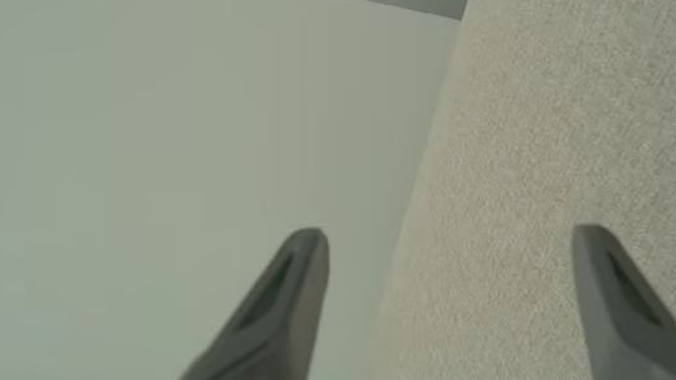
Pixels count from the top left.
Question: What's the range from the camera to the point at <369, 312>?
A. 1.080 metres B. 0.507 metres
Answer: A

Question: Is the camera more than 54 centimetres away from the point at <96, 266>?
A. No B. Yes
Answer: B

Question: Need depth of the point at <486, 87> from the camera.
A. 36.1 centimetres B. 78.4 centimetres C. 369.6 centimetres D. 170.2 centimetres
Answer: A

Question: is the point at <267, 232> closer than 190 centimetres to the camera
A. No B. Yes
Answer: B

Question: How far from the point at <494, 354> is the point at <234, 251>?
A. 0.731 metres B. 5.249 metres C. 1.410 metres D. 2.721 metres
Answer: A

